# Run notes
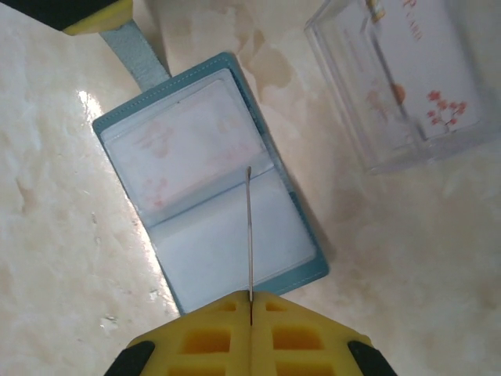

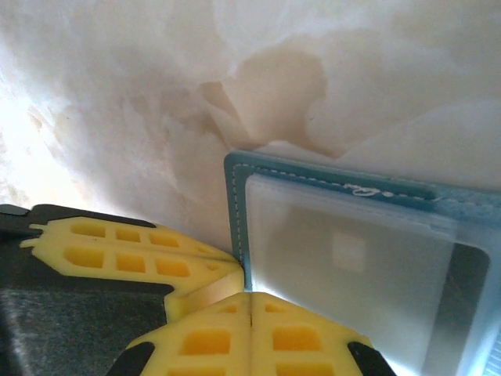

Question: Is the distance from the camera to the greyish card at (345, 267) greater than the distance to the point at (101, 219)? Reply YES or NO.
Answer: NO

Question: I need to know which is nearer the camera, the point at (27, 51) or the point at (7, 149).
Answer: the point at (27, 51)

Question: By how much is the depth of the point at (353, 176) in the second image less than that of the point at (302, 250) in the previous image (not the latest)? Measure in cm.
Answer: 12.1 cm

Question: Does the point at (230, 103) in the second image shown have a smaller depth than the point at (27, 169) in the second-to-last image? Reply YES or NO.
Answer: YES

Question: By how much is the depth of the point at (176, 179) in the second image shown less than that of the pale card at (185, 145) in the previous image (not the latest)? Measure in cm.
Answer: 8.0 cm

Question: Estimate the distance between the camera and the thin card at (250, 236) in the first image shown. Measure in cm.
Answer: ~19.4 cm

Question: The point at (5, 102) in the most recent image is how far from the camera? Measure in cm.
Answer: ~18.1 cm

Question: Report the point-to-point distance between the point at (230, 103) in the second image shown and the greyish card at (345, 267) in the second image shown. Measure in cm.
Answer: ~5.5 cm

